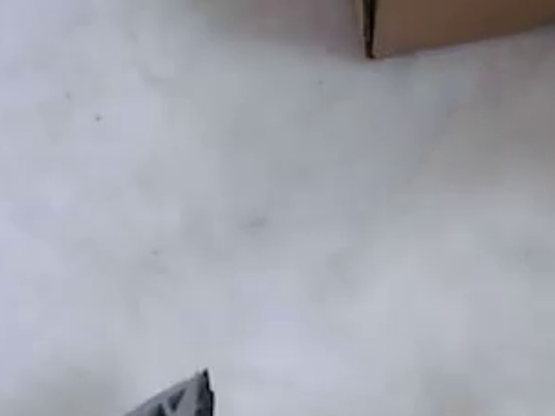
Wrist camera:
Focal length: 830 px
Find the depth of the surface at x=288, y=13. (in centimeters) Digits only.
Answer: 17.2
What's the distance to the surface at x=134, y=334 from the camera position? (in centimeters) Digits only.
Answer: 15.4
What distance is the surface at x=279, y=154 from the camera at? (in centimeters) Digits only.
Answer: 16.2
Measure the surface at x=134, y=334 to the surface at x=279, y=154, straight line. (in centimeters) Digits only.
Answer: 4.4
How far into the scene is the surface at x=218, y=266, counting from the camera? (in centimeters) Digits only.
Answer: 15.6
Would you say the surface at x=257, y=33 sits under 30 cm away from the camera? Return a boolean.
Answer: true
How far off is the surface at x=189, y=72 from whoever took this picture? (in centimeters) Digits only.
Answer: 16.9
